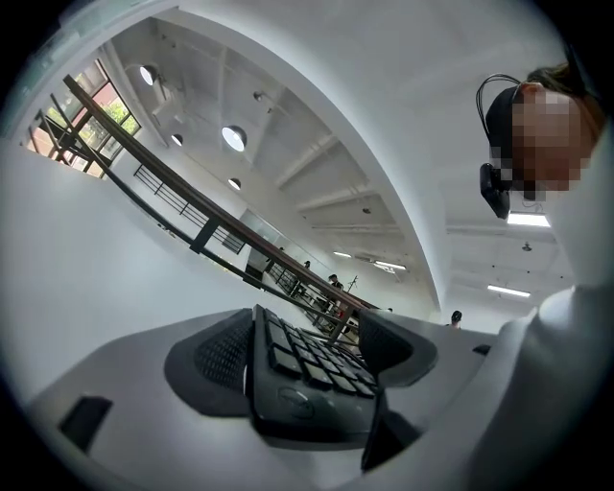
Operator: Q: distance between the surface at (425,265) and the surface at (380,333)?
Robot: Best guess: 306.2 cm.
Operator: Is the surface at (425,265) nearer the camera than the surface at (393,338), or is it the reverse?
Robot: It looks like the surface at (393,338) is nearer.
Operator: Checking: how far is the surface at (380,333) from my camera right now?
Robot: 7.2 cm, roughly.
